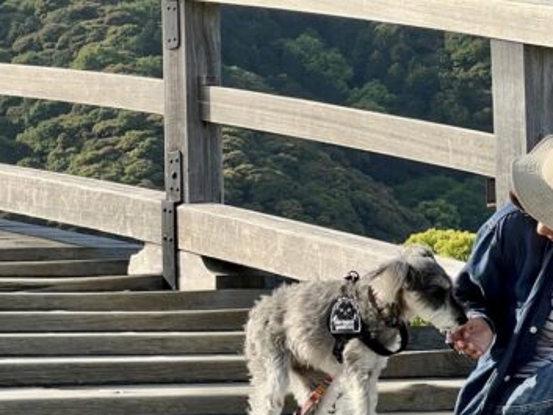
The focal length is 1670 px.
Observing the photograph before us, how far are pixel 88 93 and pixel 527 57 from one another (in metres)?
2.38

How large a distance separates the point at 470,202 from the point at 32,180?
76.8 ft

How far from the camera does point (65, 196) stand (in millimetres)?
6666

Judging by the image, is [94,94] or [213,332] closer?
[213,332]

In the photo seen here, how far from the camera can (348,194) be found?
28.1 metres

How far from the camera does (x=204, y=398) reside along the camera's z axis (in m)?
4.44

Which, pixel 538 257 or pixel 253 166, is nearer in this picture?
pixel 538 257

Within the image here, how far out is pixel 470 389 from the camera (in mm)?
4107

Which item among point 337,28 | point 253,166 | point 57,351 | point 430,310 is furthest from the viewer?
point 337,28

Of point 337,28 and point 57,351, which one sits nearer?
point 57,351

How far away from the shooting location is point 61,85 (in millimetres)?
6805

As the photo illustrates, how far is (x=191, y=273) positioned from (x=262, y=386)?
1919mm

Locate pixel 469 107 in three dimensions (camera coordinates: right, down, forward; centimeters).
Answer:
(357, -186, 3116)

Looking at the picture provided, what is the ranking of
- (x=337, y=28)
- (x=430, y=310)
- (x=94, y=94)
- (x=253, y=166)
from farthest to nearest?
(x=337, y=28) → (x=253, y=166) → (x=94, y=94) → (x=430, y=310)

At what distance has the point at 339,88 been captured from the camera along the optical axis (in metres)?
32.0

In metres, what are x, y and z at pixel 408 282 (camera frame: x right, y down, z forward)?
(0.32, 0.18, 4.08)

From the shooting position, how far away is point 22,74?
6.95m

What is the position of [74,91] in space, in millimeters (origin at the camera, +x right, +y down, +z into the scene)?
(-815, -468, 6700)

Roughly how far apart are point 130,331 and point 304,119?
94 centimetres

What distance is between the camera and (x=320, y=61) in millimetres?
32078

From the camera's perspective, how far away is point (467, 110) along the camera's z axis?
31146mm

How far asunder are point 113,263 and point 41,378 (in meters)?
1.79

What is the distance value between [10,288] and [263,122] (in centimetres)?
105
